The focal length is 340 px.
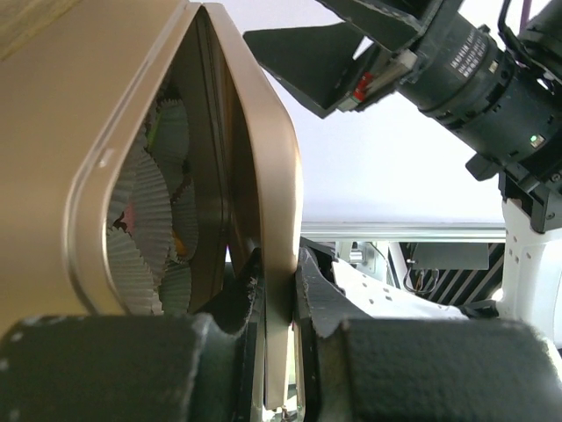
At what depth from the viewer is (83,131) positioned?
100 mm

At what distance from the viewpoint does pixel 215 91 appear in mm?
236

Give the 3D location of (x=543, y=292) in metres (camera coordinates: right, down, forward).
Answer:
(0.244, 0.074, 0.320)

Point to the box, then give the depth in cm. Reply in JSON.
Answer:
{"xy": [53, 175], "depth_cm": 8.8}

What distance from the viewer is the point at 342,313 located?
3.13 inches

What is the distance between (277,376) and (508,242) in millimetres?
304

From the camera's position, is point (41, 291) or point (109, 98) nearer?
point (41, 291)

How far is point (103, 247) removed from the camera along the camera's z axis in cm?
8.2

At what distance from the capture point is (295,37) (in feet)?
0.823

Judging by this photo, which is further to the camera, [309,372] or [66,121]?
[66,121]

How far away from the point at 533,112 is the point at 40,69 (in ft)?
0.876

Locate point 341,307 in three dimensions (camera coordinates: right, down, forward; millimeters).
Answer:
(14, 23, 83)

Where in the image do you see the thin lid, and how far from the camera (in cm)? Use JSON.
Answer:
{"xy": [263, 175], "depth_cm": 9.6}

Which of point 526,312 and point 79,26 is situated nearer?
point 79,26

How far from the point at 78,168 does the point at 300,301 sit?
68 mm

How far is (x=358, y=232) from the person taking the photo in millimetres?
749

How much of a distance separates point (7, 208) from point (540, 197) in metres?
0.310

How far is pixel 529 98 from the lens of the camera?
0.217 meters

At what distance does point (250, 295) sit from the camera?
9.2 cm
